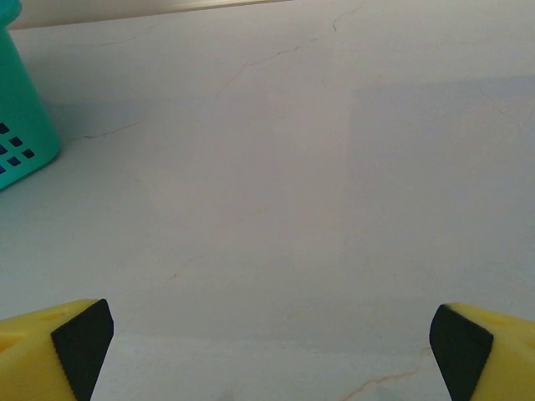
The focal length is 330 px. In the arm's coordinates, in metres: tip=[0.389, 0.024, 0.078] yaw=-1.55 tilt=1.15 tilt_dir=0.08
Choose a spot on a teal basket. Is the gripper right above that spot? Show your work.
Teal basket: at (28, 138)
Where the gripper would land: (288, 369)
Offset right in the picture ≈ -0.175 m
Offset up in the picture ≈ 0.143 m
Picture right, in the arm's axes = (cos(yaw), sin(yaw)) = (cos(-1.55), sin(-1.55)) = (0.021, -1.000)
Picture up, in the arm's axes = (-sin(yaw), cos(yaw)) = (1.000, 0.021)
Move = offset right · picture right + offset up · picture up = -0.175 · (0.021, -1.000) + 0.143 · (1.000, 0.021) = (0.139, 0.178) m
New position = tip + move = (0.389, 0.024) + (0.139, 0.178) = (0.528, 0.202) m
Length of the move = √(0.139² + 0.178²) = 0.226 m
Lined up (within 0.02 m)? 0.226 ≥ 0.02, so no
